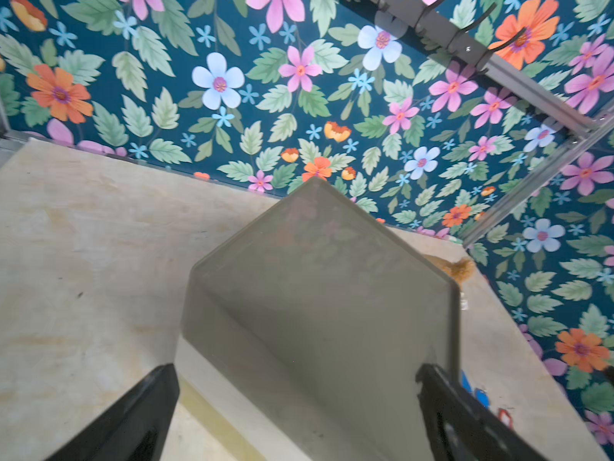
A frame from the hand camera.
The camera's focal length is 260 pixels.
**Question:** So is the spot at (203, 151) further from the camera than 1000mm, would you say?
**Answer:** nope

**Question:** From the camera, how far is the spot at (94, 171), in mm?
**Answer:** 448mm

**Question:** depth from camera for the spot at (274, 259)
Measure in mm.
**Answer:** 209mm

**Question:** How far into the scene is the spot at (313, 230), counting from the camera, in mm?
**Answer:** 250mm

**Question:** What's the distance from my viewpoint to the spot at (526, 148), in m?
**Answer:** 0.695m

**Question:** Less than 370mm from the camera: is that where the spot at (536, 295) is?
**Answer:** nope

